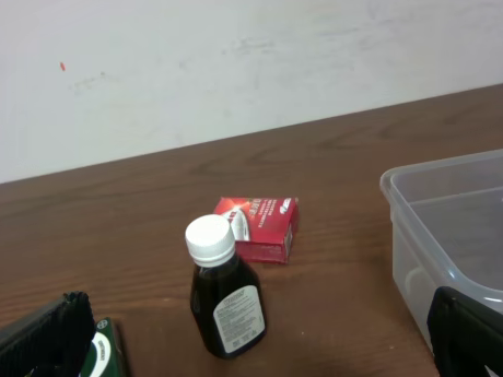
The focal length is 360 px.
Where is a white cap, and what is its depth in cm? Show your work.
Position in the image: (209, 232)
Opposite edges: (202, 216), (218, 265)
Apparent span = sqrt((218 - 202)^2 + (265 - 216)^2) = 52 px
Actual span ≈ 3.3 cm
Distance from the camera = focal length * actual span / apparent span = 360 * 3.3 / 52 = 22.8 cm
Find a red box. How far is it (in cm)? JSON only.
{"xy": [262, 218], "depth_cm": 35.0}
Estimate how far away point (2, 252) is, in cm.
42.9
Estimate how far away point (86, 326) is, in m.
0.093
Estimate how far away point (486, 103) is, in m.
0.573
